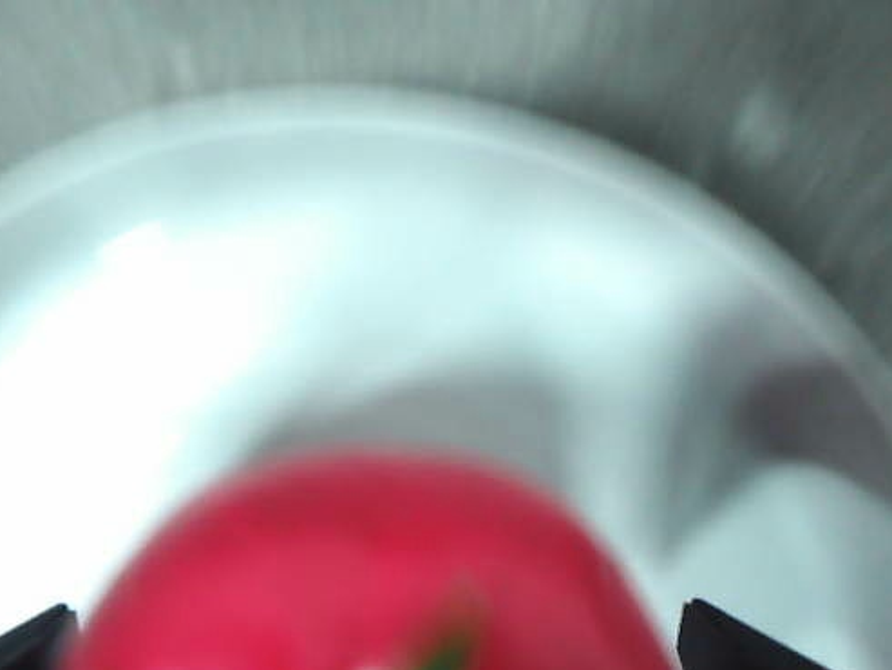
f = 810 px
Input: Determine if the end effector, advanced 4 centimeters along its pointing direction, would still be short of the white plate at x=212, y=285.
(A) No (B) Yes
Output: A
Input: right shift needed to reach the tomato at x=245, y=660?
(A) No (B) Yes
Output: A
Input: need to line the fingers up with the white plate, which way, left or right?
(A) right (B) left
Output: B
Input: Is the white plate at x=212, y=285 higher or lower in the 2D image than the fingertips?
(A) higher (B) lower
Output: A
